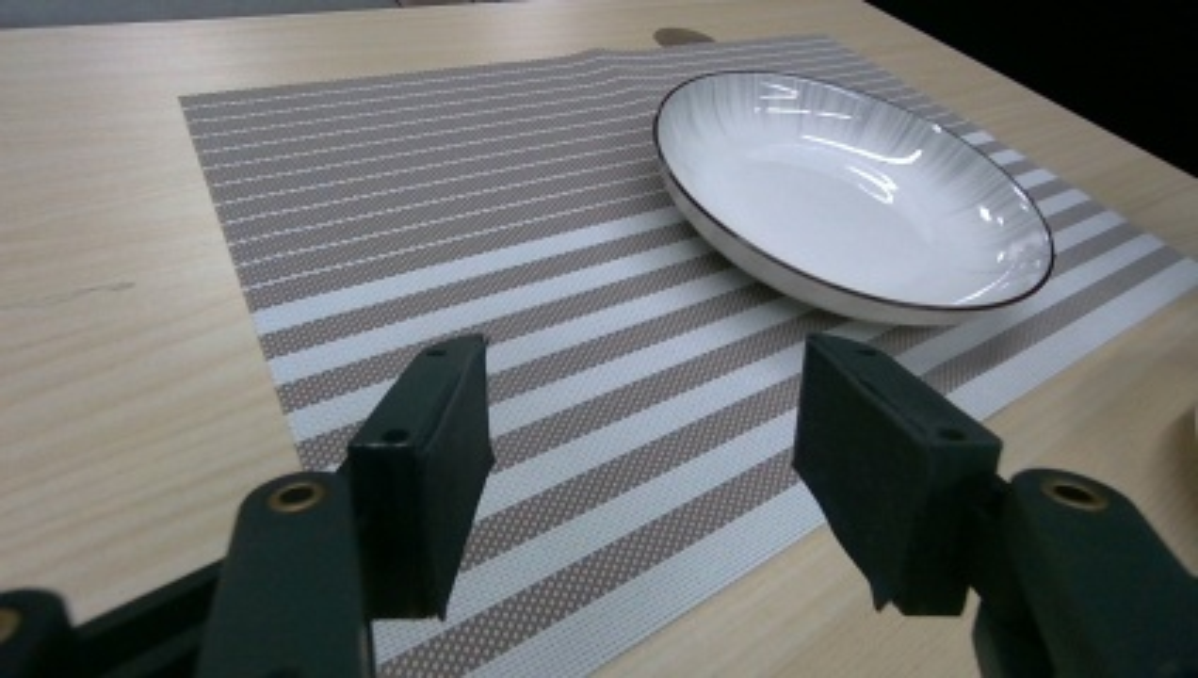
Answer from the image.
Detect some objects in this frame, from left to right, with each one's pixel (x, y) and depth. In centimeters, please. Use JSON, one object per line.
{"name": "striped placemat", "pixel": [642, 391], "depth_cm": 21.5}
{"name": "white bowl", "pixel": [846, 201], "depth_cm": 31.9}

